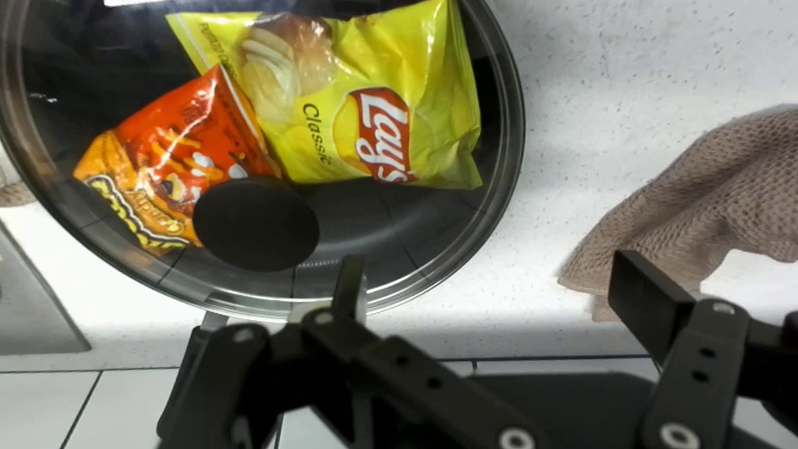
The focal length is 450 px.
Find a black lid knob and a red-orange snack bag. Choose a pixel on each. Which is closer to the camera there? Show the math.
Black lid knob: pixel (255, 225), depth ~ 21.2 cm
Red-orange snack bag: pixel (174, 155), depth ~ 25.5 cm
Comparison: 21.2 < 25.5
Closer: black lid knob
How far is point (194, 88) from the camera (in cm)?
25.1
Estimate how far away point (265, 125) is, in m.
0.270
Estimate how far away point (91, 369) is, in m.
0.493
